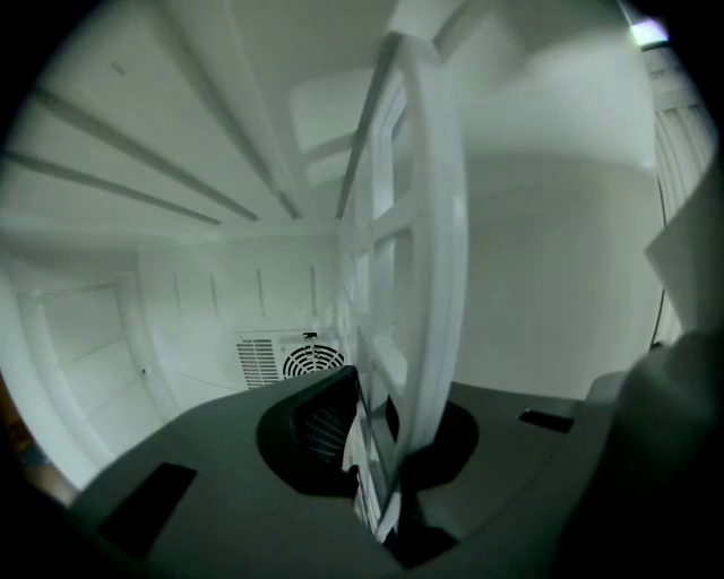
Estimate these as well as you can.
(1) What's the z-distance of the round fan grille at (312, 360) from the camera (millimetres)? Answer in JSON.
Solution: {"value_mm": 185}
(2) Checking: how far is point (227, 299) from my camera right now (millimetres)? Answer in JSON.
Solution: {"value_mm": 166}
(3) What depth does the camera see point (291, 235) at (millimetres)? Answer in JSON.
Solution: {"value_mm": 172}
(4) distance point (338, 360) and the round fan grille at (312, 360)
In millimetres, please. Answer in JSON.
Solution: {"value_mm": 30}
